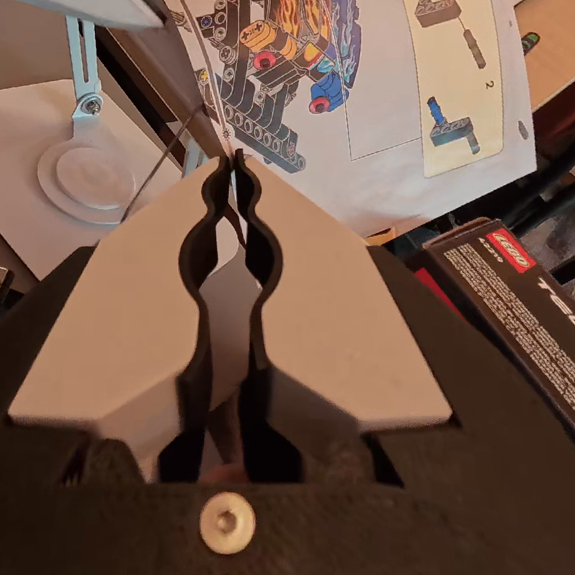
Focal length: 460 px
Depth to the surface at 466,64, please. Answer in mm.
Approximately 174 millimetres.
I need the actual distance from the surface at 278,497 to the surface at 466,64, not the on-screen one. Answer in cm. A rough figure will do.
Close to 17 centimetres.
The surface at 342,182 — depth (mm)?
It's 173 millimetres away.
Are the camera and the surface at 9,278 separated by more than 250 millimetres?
no
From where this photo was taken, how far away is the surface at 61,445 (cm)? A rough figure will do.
About 6 centimetres from the camera.
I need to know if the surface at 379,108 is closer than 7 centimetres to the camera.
no
